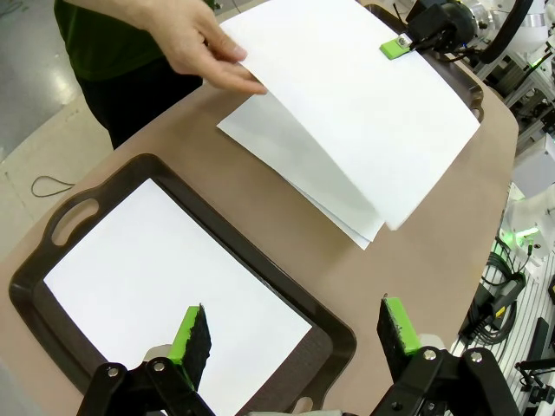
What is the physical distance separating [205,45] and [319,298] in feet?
1.126

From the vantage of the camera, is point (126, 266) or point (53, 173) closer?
point (126, 266)

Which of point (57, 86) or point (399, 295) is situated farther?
point (57, 86)

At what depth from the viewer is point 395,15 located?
71.2 centimetres

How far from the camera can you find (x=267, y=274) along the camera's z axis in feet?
1.289

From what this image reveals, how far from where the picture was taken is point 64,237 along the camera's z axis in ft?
1.167

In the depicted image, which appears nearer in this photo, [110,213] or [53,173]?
[110,213]

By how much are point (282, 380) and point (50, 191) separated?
1.439 m

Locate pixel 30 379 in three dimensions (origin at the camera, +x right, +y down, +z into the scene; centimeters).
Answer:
(-32.5, 22.1, 27.8)

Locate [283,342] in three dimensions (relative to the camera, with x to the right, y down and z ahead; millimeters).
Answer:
(8, 165, 374)

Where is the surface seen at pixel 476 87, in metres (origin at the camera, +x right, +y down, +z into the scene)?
(0.526, -0.327, 0.664)

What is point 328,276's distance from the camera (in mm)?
424

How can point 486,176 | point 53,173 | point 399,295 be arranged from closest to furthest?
point 399,295, point 486,176, point 53,173

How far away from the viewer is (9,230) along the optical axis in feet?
3.681

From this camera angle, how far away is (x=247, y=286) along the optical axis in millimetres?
391

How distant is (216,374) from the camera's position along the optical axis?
34.1 cm

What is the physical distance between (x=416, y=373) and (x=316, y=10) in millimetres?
403

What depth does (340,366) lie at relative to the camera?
1.190 feet

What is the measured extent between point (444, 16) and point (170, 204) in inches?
17.40

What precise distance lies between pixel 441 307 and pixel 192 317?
1.496ft

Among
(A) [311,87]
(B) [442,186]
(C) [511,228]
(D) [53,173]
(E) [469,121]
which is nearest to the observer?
(A) [311,87]

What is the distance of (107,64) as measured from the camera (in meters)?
0.472

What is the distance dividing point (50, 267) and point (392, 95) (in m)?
0.483
